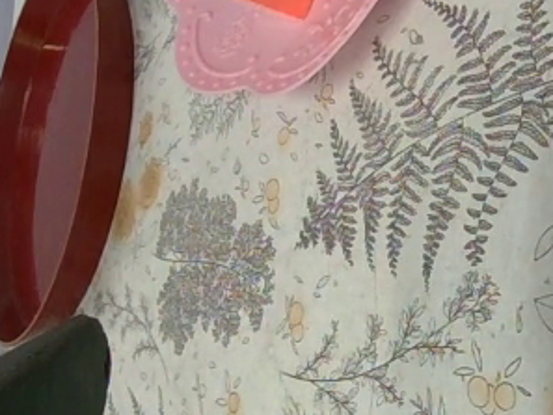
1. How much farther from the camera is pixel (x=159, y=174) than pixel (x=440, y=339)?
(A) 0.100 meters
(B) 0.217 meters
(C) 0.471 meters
(B)
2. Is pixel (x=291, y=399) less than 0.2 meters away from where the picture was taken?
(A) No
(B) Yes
(A)
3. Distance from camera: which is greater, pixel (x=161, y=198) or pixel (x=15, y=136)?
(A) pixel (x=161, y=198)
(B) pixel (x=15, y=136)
(B)
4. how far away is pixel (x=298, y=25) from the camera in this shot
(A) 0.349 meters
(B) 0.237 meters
(A)
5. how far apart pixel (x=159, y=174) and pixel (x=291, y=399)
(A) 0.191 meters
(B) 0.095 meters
(A)
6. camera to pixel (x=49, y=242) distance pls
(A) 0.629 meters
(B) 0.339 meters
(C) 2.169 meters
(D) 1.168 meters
(A)
